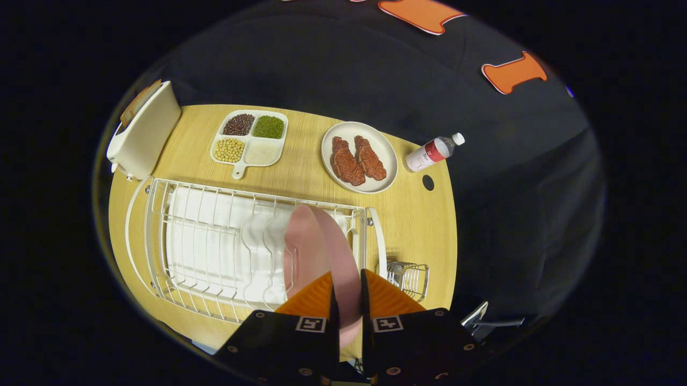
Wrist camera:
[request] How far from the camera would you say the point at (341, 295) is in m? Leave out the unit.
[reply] 0.096
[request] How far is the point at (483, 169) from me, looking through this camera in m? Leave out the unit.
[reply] 0.686
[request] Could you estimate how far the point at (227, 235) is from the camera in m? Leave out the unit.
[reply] 0.245
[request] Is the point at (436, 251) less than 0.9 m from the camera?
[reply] yes
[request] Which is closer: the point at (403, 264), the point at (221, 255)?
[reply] point at (221, 255)
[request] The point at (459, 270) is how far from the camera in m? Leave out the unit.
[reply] 0.869
